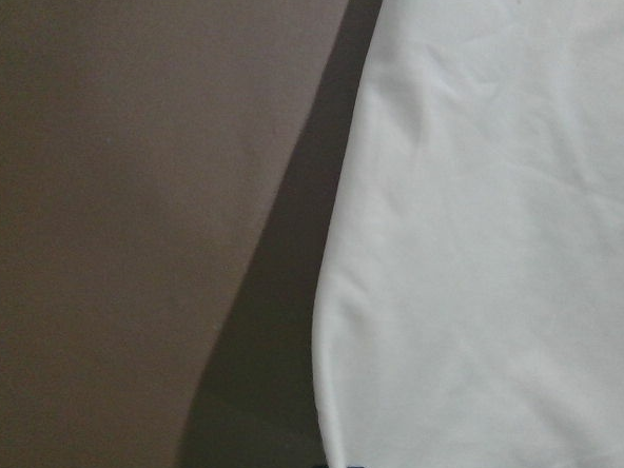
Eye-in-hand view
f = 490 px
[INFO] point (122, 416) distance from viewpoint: 7.3 in
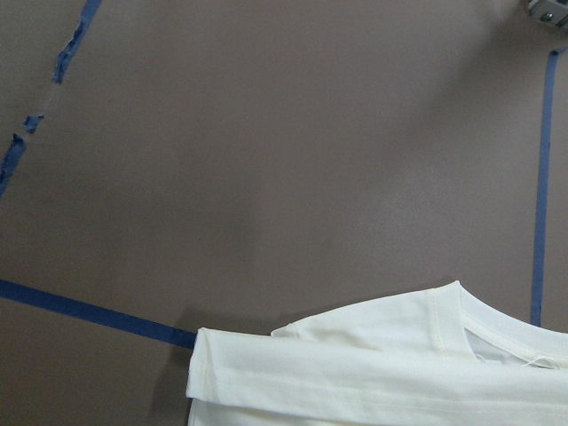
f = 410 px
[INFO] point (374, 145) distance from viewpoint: 13.0 in
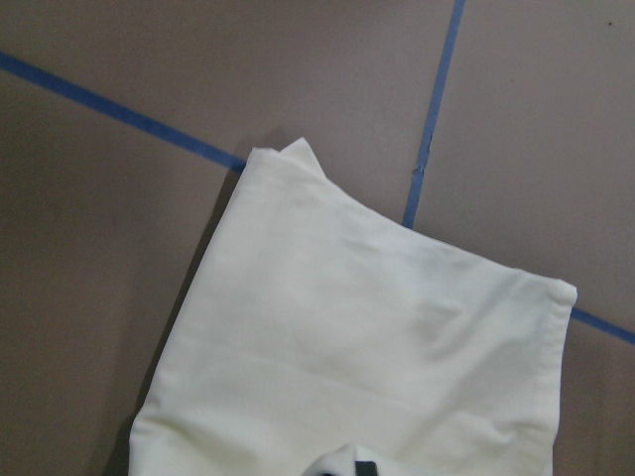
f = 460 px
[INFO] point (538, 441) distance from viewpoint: 13.9 in
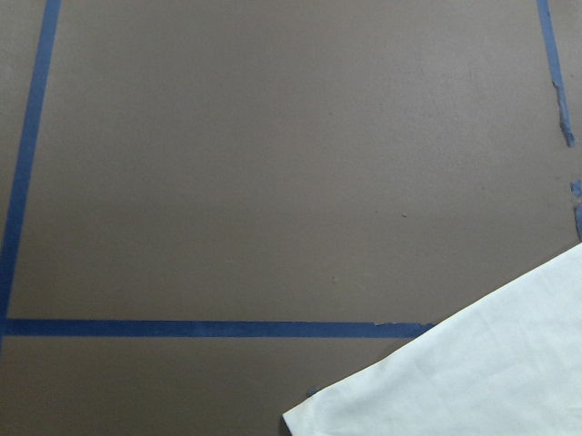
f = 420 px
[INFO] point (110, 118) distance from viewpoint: 11.4 in
